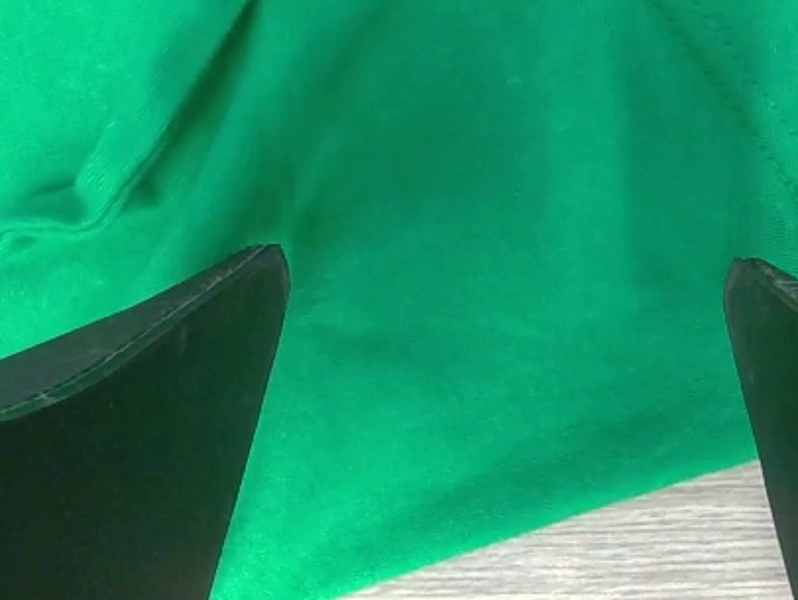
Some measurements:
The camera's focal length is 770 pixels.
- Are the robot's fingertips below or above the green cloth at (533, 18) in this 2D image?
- below
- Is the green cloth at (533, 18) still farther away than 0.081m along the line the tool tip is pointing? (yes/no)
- no
